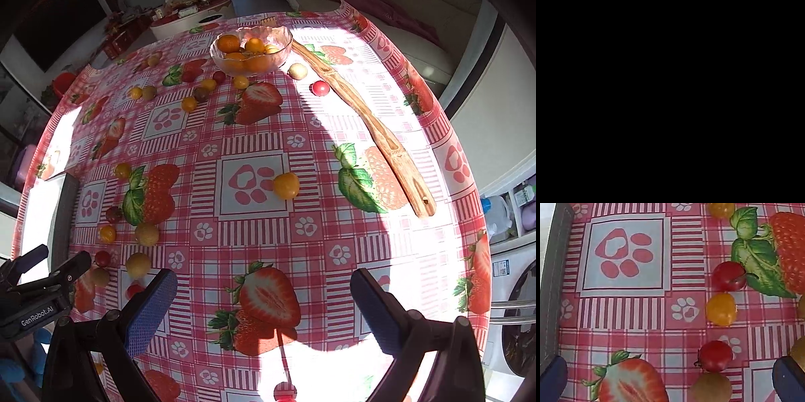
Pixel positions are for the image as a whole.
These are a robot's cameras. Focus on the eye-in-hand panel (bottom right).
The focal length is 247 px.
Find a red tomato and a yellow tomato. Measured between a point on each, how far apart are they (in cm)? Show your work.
Red tomato: pixel (714, 355), depth ≈ 14.8 cm
Yellow tomato: pixel (721, 309), depth ≈ 15.8 cm
Difference in the image plane ≈ 2.8 cm
Depth difference = 15.8 - 14.8 = 1.0 cm
Straight-line distance = √(difference in the image plane² + depth difference²) = √(2.8² + 1.0²) = 3.0 cm
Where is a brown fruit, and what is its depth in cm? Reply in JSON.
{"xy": [711, 391], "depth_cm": 14.3}
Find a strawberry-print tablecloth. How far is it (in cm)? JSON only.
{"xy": [625, 252], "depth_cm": 19.4}
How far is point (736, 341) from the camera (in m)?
0.17
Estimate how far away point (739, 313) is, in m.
0.17
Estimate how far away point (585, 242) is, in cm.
20.2
